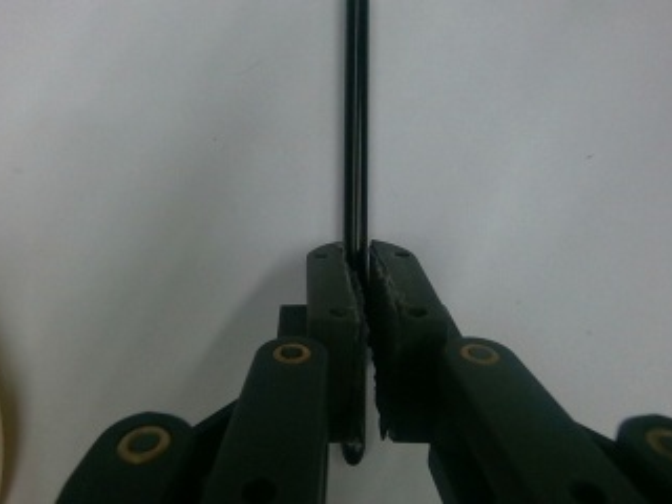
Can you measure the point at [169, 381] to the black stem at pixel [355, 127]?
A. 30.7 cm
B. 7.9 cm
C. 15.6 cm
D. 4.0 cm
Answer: B.
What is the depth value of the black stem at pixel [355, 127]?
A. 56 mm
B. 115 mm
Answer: B.
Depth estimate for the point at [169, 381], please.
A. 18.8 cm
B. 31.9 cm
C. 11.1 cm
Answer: C.
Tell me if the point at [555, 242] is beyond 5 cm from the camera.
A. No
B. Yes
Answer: B.
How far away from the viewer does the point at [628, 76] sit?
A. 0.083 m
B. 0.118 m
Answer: B.
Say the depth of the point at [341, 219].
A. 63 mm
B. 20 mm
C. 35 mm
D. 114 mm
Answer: D.
